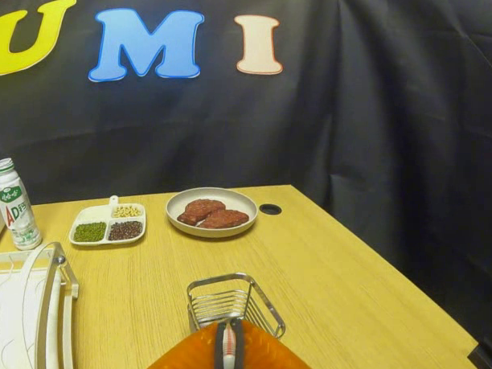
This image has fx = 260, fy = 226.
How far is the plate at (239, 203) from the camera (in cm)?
59.4
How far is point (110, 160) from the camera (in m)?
0.75
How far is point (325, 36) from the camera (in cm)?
74.1
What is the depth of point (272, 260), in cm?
47.0
